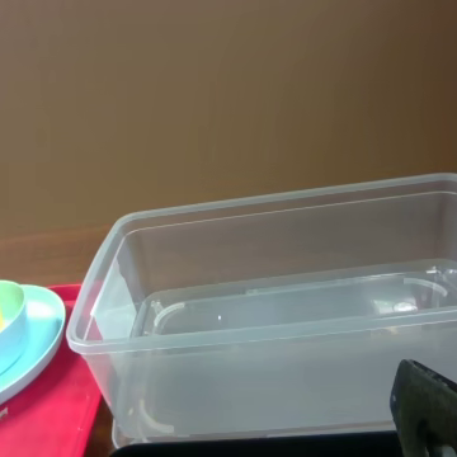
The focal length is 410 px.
Q: For the part of the red tray at pixel [43, 424] to be kept by the crop, which half of the frame should be trimmed off, right or left?
A: Right
Q: If the image were mirrored left to right before planning, on which side, right or left, would the red tray at pixel [43, 424] appear?
A: Right
